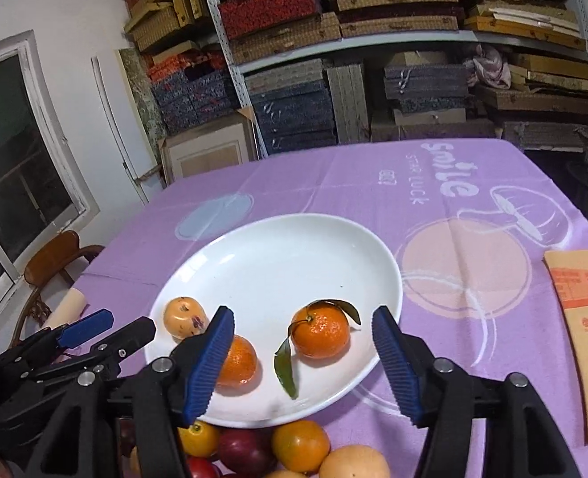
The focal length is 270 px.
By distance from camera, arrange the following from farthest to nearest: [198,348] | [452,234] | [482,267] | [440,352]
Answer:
[452,234] > [482,267] > [440,352] > [198,348]

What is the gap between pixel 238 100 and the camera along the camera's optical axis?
1314 millimetres

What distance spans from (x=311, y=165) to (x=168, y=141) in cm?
124.0

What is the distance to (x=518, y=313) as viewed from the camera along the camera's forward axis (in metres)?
0.181

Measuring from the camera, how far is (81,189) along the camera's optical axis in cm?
112.2

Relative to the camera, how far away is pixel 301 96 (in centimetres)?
119.3

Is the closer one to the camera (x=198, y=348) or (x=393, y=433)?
(x=198, y=348)

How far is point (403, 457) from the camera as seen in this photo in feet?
0.425

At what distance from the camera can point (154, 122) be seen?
1.445 meters

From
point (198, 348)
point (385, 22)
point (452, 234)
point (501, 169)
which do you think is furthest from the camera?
point (385, 22)

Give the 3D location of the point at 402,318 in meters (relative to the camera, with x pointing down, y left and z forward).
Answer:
(0.071, -0.097, 0.225)

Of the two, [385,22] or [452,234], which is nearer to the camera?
[452,234]

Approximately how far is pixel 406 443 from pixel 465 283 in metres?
0.163

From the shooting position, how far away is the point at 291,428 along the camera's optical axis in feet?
0.469

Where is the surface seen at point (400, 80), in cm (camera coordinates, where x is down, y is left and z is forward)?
(-71.1, -46.9, 100.5)

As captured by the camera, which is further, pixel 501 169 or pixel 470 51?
pixel 470 51

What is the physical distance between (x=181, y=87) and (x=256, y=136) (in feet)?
1.993

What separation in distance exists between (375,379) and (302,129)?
4.248ft

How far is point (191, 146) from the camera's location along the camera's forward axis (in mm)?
1384

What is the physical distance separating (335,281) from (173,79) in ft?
5.358

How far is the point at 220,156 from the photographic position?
1.368 m

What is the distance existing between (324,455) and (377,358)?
7.5 cm

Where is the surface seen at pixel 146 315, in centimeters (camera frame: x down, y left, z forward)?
(10.1, 19.9, 32.1)
